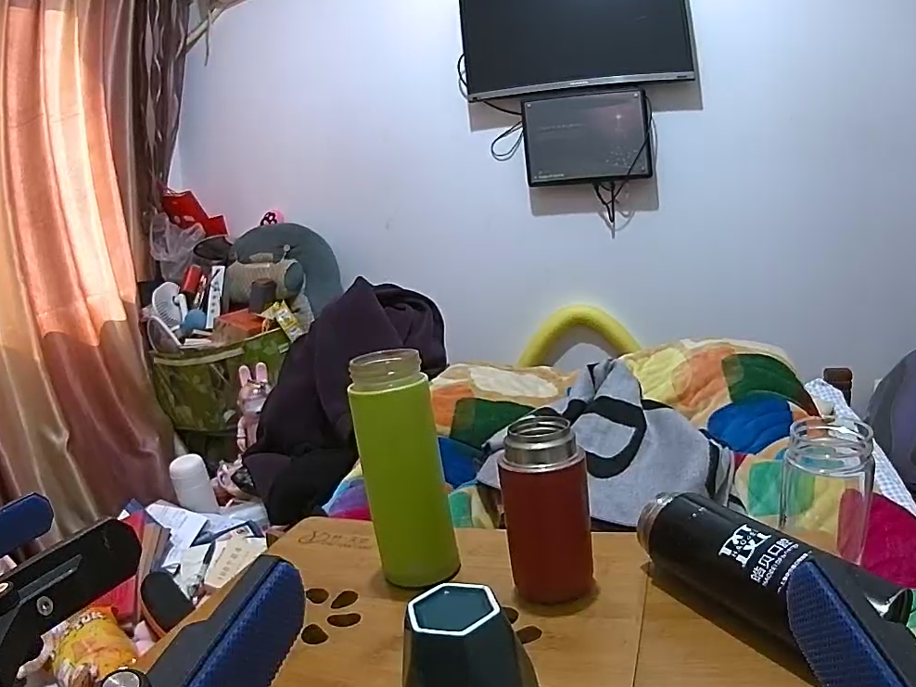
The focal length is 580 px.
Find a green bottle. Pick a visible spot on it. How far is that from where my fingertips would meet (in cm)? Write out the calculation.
Where the fingertips would meet: at (547, 560), depth ≈ 12.9 cm
Green bottle: at (398, 453), depth ≈ 40.9 cm
Forward = object depth - fingertip depth = 40.9 - 12.9 = 28.0 cm
Right of the fingertips ≈ -10.7 cm
Down from the fingertips ≈ 0.1 cm
Total distance = √(forward² + right² + down²) = √(28.0² + (-10.7)² + 0.1²) = 30.0 cm
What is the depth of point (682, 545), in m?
0.384
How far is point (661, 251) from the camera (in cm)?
182.7
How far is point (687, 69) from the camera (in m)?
1.546
